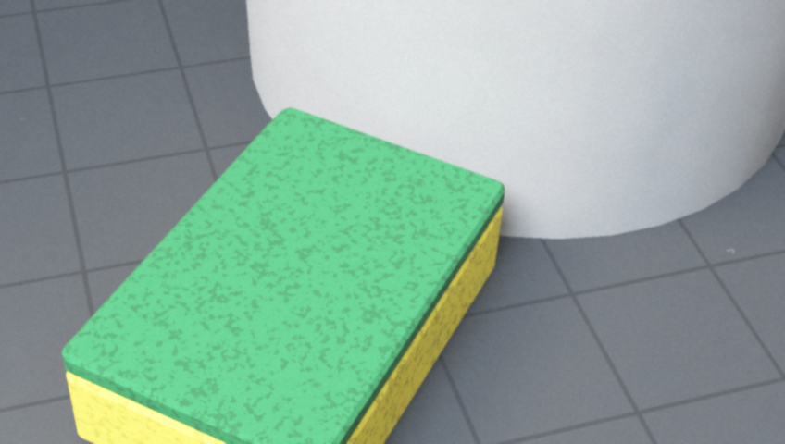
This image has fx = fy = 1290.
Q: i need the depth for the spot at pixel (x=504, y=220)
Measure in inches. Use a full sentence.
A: Relative to the camera, the spot at pixel (x=504, y=220) sits at a depth of 13.2 inches.
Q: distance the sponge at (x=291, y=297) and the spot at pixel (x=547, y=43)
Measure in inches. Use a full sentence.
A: Measured point to point, the sponge at (x=291, y=297) and the spot at pixel (x=547, y=43) are 3.2 inches apart.
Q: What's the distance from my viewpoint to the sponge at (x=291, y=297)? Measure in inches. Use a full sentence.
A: The picture puts the sponge at (x=291, y=297) at a depth of 11.1 inches.
